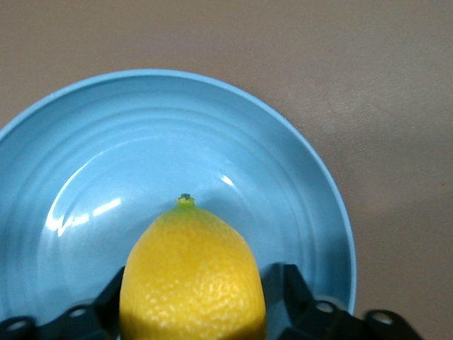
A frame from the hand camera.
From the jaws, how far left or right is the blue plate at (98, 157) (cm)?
left 5.9 cm

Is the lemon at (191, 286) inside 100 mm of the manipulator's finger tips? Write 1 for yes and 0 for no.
1

